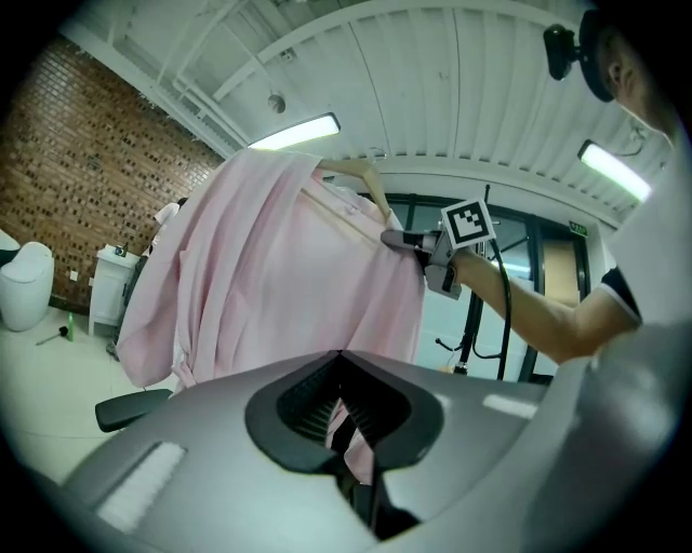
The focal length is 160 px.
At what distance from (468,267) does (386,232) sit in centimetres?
15.1

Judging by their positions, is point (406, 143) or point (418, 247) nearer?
point (418, 247)

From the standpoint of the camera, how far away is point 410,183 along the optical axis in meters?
1.765

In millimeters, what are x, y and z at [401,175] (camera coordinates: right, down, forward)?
(725, -1177, 1709)

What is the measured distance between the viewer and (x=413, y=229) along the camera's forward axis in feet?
6.333

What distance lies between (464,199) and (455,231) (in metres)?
2.151

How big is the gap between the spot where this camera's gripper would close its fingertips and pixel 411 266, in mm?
220

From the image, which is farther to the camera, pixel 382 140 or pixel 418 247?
pixel 382 140

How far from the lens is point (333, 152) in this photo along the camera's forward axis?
6.234 feet

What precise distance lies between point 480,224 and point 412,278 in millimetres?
139

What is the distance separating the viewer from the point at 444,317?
4.879 feet

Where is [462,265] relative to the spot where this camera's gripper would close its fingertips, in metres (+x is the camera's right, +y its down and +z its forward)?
(0.181, -0.067, 0.110)

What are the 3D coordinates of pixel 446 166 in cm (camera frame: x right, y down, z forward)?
(116.9, -119.4, 143.9)

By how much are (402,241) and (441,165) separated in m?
1.946

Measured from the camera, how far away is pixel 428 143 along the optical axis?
1.349 m

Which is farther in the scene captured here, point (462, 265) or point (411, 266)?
point (411, 266)

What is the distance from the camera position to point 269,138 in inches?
52.92

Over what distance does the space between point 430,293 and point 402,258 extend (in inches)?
62.09

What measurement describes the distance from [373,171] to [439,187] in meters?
1.924

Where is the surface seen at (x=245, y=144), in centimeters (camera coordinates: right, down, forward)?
(-124.1, -170.2, 161.8)

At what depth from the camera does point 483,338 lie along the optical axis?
4.228 feet

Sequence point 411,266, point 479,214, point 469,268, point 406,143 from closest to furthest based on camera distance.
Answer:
point 479,214, point 469,268, point 411,266, point 406,143

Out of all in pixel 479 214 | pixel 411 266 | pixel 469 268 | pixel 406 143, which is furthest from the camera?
pixel 406 143

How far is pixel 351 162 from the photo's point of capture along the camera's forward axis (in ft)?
0.962

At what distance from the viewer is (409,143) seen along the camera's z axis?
4.740 ft
